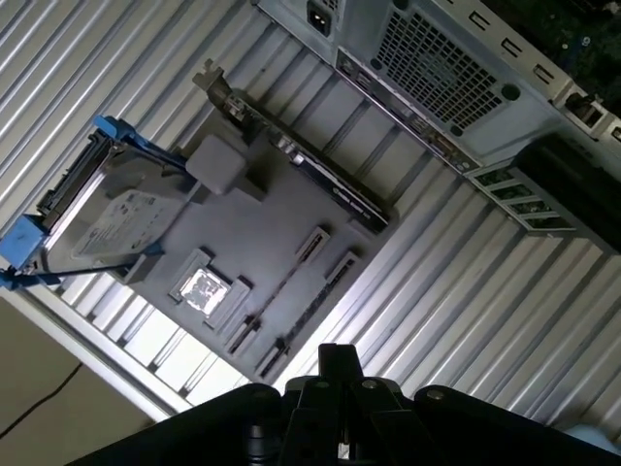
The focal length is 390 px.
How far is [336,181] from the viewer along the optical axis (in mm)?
292

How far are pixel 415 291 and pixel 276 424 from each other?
0.291 meters

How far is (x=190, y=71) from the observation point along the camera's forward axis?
1.216 feet

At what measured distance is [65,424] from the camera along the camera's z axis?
1201 millimetres

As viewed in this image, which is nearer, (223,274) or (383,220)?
(383,220)

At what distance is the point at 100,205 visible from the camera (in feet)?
0.788

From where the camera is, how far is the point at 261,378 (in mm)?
366

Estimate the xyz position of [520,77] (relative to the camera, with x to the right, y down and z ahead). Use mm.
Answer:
(111, -84, 201)

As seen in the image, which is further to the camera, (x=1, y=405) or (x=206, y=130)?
(x=1, y=405)

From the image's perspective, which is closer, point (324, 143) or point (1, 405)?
point (324, 143)

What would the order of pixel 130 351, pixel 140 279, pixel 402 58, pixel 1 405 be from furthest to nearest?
pixel 1 405 → pixel 130 351 → pixel 140 279 → pixel 402 58

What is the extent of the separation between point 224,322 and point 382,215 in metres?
0.178

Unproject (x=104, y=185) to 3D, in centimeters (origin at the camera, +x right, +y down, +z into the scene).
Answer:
(-12.6, -3.1, 23.1)

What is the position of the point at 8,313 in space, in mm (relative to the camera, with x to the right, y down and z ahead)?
(-954, 239, 1194)

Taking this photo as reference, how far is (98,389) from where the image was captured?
3.913 ft

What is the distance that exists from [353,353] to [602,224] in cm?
18.9

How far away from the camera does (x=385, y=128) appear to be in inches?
14.56

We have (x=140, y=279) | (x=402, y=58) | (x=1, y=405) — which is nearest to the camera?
(x=402, y=58)

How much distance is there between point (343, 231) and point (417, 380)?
6.48 inches

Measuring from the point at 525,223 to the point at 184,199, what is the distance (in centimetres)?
31.6

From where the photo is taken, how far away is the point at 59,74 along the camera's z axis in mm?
371

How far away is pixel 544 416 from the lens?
37.7 centimetres

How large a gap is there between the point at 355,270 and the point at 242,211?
0.401 feet
